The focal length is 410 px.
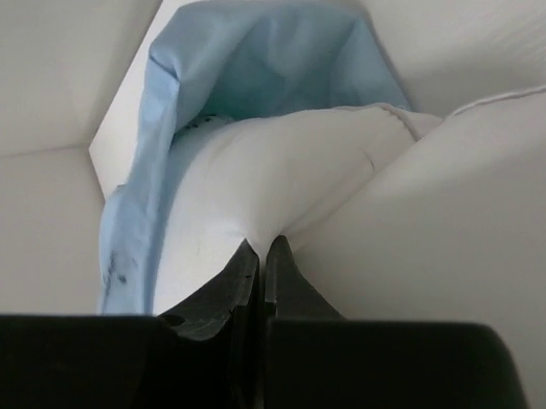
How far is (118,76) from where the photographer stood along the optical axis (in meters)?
0.623

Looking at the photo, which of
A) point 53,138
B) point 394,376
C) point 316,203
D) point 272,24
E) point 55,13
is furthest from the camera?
point 53,138

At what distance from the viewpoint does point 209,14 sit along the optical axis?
8.83 inches

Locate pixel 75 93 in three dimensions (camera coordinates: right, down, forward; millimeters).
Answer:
(-300, -169, 623)

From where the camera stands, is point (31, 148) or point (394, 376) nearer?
point (394, 376)

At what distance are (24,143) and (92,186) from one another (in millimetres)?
154

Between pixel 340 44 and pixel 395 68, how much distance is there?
4.0 centimetres

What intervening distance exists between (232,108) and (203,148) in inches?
2.33

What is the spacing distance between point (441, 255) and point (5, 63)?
0.540 metres

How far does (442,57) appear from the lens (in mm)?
238

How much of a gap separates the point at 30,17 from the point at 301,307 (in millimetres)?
502

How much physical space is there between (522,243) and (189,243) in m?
0.174

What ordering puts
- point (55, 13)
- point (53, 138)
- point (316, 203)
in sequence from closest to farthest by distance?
point (316, 203)
point (55, 13)
point (53, 138)

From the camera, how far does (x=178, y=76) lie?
209mm

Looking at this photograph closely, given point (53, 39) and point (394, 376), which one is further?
point (53, 39)

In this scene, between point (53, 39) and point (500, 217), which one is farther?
point (53, 39)

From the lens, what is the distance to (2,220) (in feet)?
2.423

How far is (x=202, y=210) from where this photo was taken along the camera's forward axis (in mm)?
183

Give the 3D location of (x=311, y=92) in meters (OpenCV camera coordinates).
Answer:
(0.025, -0.074, 0.268)

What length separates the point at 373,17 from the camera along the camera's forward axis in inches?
10.57

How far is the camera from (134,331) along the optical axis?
3.4 centimetres

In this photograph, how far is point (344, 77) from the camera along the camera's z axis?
10.51 inches

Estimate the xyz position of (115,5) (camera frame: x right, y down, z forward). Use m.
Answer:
(-0.184, -0.232, 0.474)
